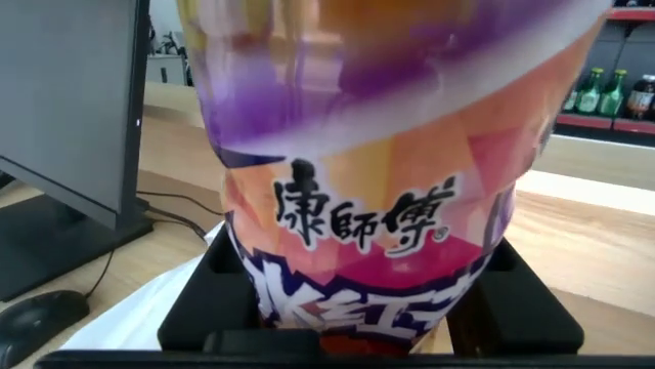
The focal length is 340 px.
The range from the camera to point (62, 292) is 318 millimetres.
